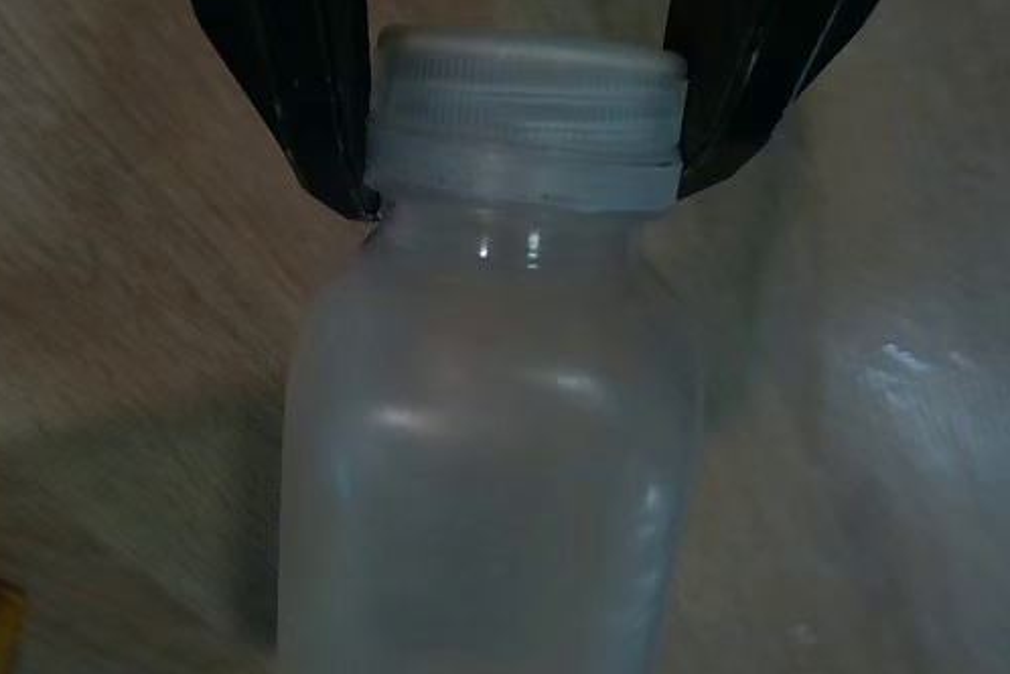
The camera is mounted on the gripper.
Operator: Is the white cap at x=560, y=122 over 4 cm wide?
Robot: No
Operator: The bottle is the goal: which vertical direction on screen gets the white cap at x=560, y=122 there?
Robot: Down
